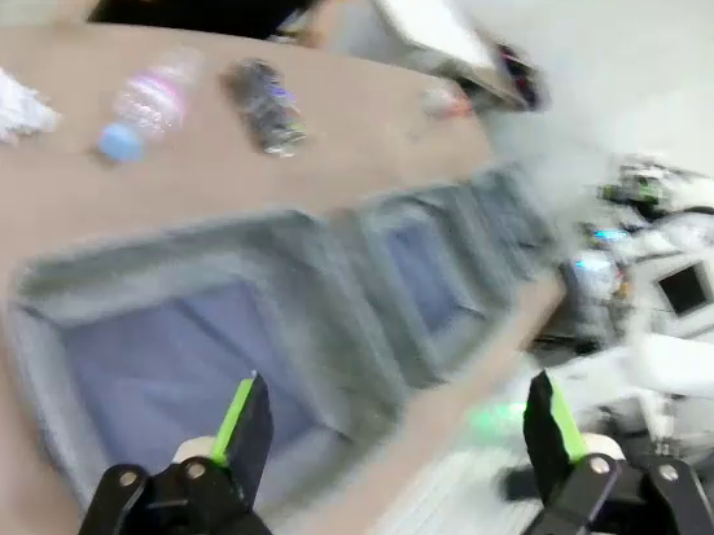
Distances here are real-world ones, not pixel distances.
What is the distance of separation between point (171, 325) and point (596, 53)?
3.534 m

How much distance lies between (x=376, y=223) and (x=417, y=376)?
223mm

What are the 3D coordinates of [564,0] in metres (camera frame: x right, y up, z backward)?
(1.524, 1.984, -2.855)

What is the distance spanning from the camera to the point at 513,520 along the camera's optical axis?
83.6cm

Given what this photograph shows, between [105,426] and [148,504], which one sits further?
[105,426]

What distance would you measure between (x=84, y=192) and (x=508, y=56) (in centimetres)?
251.5

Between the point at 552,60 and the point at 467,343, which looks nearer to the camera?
the point at 467,343

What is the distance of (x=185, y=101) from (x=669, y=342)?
905 millimetres

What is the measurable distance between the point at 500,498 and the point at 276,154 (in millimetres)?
766

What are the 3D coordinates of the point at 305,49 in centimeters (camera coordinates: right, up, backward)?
(-8.4, 34.6, -69.1)

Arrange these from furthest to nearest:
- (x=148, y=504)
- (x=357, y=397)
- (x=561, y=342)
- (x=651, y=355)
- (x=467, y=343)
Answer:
1. (x=561, y=342)
2. (x=651, y=355)
3. (x=467, y=343)
4. (x=357, y=397)
5. (x=148, y=504)

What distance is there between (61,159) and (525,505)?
40.22 inches

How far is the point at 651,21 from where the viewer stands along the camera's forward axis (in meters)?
2.564

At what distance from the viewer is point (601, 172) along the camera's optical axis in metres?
3.105

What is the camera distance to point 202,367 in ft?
1.236

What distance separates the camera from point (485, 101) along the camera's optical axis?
2988 mm

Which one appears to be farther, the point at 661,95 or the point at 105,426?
the point at 661,95

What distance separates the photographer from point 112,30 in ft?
1.398

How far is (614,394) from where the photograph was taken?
0.843m

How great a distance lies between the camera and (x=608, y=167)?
3064mm

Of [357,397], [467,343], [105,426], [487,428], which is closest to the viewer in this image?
[105,426]

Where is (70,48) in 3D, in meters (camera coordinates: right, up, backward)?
(-0.294, 0.221, -0.379)

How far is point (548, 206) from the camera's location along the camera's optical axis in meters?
3.404
